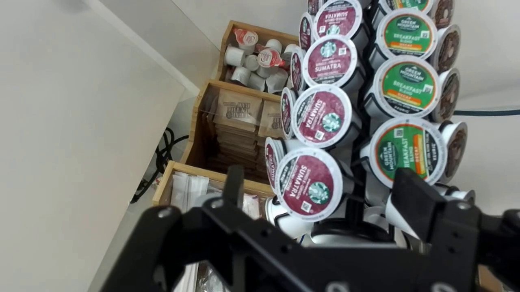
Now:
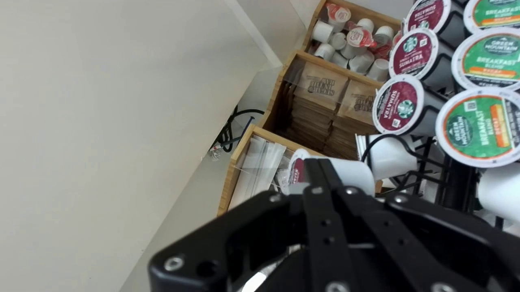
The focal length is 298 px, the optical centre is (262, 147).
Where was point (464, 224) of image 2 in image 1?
on the gripper
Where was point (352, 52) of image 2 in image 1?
[266, 71]
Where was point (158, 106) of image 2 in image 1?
[68, 159]
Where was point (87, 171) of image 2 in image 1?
out of view
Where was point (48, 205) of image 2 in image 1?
out of view
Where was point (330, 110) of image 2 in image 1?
[251, 132]
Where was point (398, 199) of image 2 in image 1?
on the gripper
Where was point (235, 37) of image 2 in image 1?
[147, 73]
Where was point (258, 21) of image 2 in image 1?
[168, 54]
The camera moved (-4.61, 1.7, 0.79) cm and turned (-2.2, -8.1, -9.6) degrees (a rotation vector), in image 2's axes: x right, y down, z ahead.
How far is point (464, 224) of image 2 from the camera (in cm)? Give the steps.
Match in image 1: it moves with the camera, so can't triangulate
Depth by eye ≈ 10.4 cm
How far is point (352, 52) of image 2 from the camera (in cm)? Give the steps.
Match in image 1: (266, 71)
Lens distortion: small
Corrected for the turn = (266, 71) rotated by (2.2, 8.1, 9.6) degrees = (323, 63)
Parallax in x = 323 - 352 = -29 px
Pixels from centre = 323 - 262 = 61 px
Depth = (focal length * move right - pixels from centre * move ahead) / parallax = (298 * (-4.61) - 61 * 0.79) / (-29) = (-1373.78 - 48.19) / (-29) = -1421.97 / (-29) = 49.0 cm
